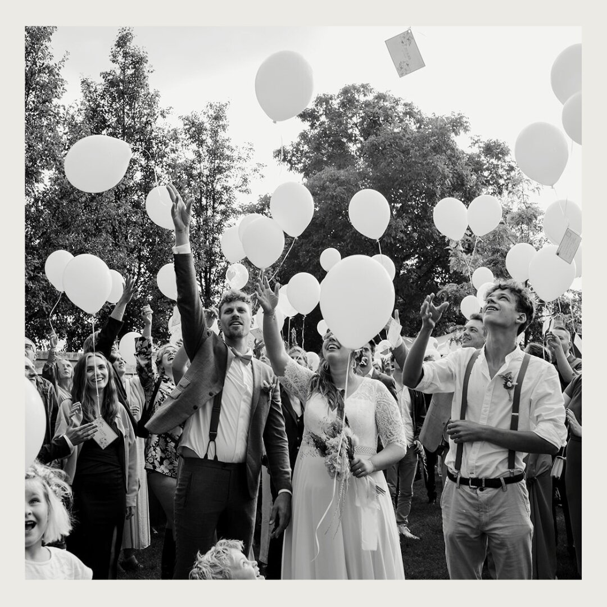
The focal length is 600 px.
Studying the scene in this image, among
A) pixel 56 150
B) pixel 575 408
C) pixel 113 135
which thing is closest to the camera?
pixel 575 408

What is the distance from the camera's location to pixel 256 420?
11.0 feet

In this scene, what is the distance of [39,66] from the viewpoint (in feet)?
44.0

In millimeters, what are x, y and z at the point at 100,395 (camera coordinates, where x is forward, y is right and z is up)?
(3830, -1290, -587)

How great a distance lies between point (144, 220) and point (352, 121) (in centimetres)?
782

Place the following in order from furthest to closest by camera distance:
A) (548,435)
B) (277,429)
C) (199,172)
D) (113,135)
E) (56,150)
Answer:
(199,172), (113,135), (56,150), (277,429), (548,435)

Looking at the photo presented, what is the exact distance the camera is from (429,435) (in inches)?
141

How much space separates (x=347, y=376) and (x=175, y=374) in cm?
152

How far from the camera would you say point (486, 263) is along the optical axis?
14.2 m

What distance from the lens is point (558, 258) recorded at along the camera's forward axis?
466cm

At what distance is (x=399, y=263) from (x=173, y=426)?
16631mm

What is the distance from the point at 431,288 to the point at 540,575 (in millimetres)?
15982

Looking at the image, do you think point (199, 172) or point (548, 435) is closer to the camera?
point (548, 435)

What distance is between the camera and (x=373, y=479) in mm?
3178

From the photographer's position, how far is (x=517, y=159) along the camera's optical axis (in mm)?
4473

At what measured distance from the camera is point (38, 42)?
13.2 meters

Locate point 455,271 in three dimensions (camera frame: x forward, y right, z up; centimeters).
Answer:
(1920, 484, 101)

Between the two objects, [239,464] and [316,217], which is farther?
[316,217]

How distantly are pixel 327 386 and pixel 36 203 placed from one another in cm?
1223

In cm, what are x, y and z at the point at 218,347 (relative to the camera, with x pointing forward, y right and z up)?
(340, -48, -25)

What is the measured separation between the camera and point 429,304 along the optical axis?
10.3 feet

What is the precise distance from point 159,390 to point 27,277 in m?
9.73
